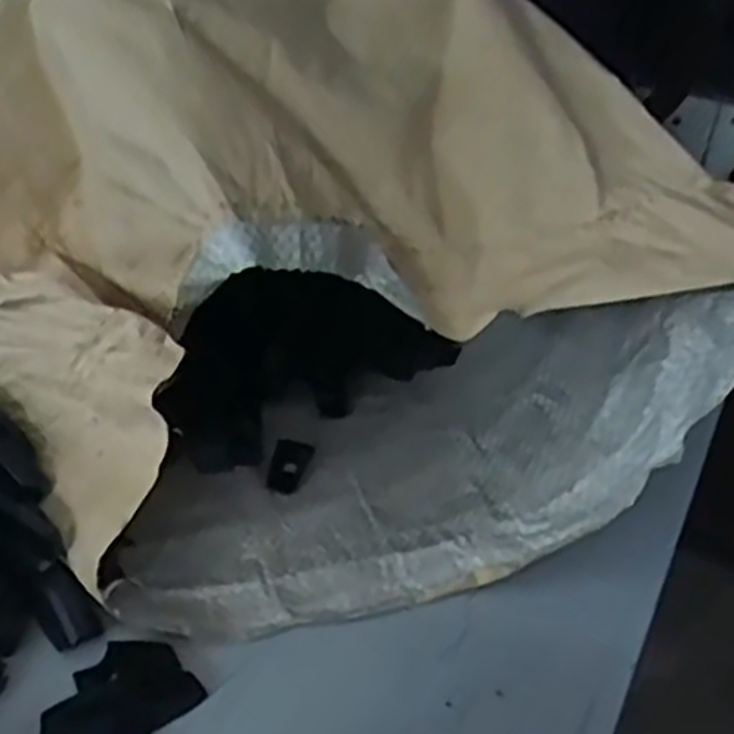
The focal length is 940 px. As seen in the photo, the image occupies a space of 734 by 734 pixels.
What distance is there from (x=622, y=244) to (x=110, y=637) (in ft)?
0.938

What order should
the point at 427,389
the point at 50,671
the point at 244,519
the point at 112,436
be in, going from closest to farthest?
the point at 50,671 < the point at 112,436 < the point at 244,519 < the point at 427,389

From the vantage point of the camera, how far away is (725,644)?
128.9 centimetres

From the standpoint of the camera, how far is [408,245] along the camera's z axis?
0.450 metres

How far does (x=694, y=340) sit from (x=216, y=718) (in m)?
0.274

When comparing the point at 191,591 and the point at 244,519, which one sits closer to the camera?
the point at 191,591

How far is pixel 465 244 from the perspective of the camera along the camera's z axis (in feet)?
1.506

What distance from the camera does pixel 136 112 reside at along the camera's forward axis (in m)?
0.382

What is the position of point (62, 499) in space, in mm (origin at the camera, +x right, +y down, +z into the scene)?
(-138, 60, 414)

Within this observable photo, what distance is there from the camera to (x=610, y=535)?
0.445 meters

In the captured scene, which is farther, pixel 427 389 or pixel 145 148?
pixel 427 389

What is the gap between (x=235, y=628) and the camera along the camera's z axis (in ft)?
1.328

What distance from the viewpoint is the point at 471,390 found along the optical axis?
1.856 ft

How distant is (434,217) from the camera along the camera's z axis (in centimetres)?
45.6

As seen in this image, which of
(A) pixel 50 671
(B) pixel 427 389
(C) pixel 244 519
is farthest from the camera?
(B) pixel 427 389

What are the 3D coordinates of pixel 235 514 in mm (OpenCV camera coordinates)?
(-66, 75, 468)

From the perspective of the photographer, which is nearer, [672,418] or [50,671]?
[50,671]

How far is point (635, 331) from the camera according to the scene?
0.491 metres

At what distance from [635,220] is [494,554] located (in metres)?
0.170

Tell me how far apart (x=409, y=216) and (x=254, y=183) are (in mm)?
93

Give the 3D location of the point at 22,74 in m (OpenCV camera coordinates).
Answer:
(-0.158, -0.134, 0.426)

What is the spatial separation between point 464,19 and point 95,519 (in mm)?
309

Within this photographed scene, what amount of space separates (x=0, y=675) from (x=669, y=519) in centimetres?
30.2
